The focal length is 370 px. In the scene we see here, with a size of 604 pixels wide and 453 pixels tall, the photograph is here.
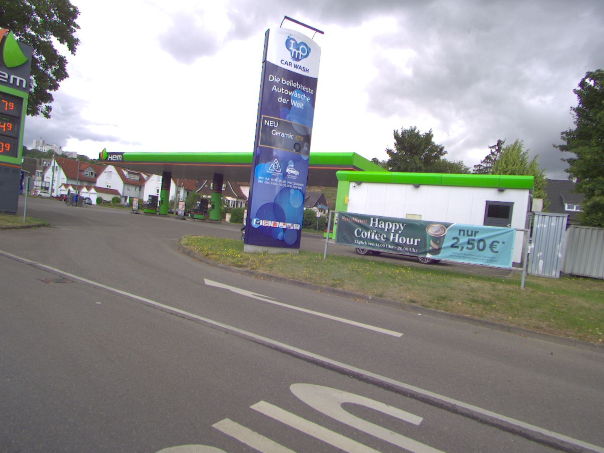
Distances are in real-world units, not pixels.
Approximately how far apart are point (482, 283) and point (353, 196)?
45.6ft

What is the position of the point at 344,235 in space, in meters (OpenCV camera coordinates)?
(1.35, 0.28, 11.72)

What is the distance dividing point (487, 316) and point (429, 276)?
2817 mm

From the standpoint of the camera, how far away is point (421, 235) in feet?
34.6

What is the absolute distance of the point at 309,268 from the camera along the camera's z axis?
10.7 metres

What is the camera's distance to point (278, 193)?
1290 centimetres

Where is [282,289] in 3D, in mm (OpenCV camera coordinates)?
(-457, 1454, 8889)

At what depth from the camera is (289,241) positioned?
13.2m

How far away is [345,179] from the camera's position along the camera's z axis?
23.0 m

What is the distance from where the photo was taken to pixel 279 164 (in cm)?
1286

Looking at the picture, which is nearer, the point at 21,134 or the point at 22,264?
the point at 22,264

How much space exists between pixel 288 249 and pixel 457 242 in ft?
18.8

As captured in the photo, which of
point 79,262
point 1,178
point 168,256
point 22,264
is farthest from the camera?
point 1,178

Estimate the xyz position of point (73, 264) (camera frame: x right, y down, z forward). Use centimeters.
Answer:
(-561, 89, 918)

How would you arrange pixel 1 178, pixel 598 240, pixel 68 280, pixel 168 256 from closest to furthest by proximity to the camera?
pixel 68 280 → pixel 168 256 → pixel 598 240 → pixel 1 178

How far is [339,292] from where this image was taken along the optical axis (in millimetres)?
8723

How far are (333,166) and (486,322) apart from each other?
56.9ft

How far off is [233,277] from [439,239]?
18.6 ft

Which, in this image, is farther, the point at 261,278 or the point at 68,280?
the point at 261,278

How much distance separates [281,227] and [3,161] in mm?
13277

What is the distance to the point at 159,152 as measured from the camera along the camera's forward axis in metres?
33.1

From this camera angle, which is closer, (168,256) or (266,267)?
(266,267)

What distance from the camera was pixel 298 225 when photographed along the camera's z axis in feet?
44.0
